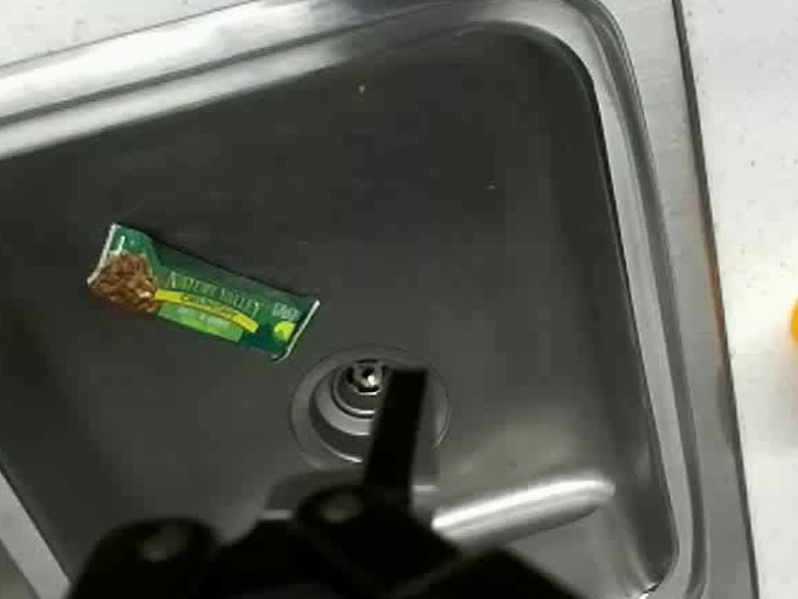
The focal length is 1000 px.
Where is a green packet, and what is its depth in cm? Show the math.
Location: (150, 280)
Edge pixels: (101, 257), (299, 335)
Size in pixels = √((299 - 101)² + (335 - 257)²) = 213 px
Physical size ≈ 13.3 cm
Depth = focal length · physical size / size in pixels = 1000 · 13.3 / 213 = 62.4 cm
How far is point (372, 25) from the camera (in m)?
0.470
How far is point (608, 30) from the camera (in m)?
0.486
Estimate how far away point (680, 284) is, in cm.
56.3
